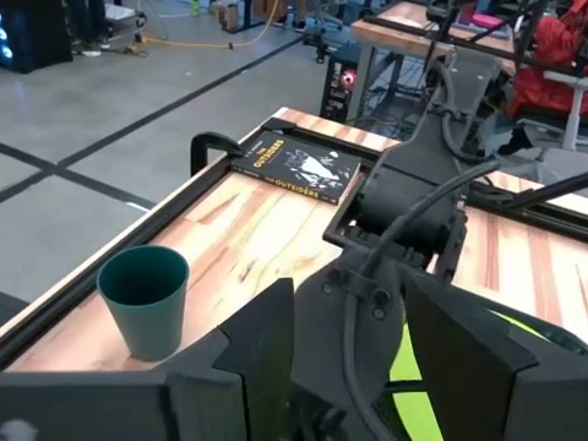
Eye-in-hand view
For this image, determine the depth of pixel [143, 168].
Answer:
7 ft from the camera.
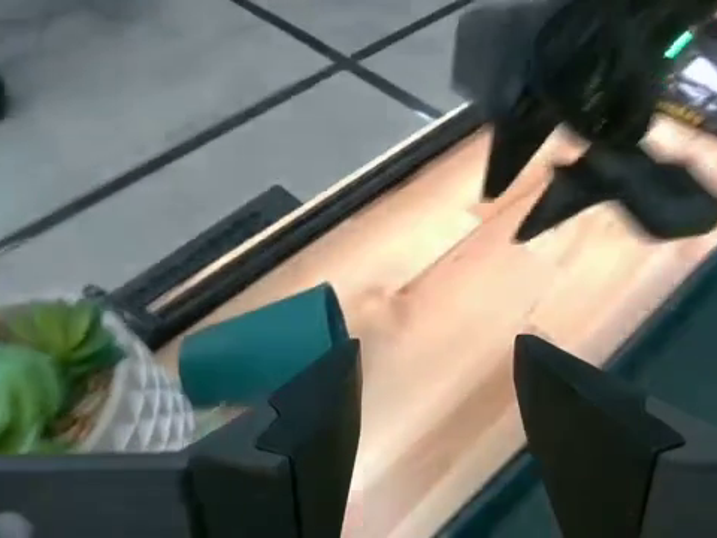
For this image, determine the depth of pixel [0, 73].
Answer:
8 ft from the camera.
